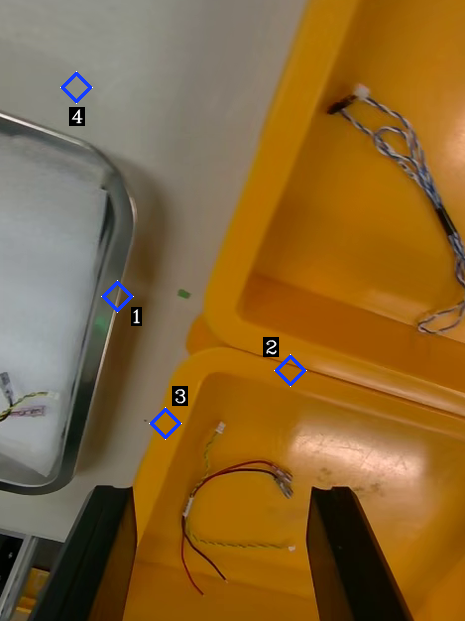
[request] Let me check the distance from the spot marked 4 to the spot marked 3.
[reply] About 18.6 cm.
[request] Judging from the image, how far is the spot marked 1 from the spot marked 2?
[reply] About 10.3 cm.
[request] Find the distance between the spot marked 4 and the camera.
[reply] About 20.2 cm.
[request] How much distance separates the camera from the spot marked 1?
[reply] About 21.9 cm.
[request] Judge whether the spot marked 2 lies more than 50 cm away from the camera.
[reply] No.
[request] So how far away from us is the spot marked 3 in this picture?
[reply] About 21.4 cm.
